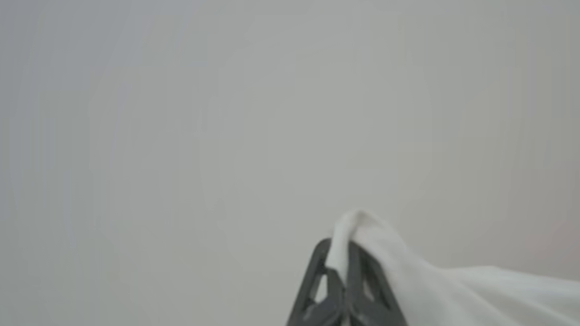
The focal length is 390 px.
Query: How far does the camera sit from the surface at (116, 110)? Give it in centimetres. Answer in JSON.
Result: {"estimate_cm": 41.4}
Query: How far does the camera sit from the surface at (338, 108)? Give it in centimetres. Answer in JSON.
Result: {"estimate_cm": 38.0}
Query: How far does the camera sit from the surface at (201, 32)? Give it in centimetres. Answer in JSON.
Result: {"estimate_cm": 41.0}
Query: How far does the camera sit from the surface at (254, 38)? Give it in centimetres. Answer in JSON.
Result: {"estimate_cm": 40.0}
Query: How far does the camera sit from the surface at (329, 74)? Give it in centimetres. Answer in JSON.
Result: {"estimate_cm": 38.4}
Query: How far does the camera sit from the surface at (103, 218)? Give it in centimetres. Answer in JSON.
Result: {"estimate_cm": 40.5}
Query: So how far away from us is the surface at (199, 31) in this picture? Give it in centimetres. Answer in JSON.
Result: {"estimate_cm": 41.1}
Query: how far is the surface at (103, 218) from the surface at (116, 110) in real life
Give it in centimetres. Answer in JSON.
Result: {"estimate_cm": 10.7}
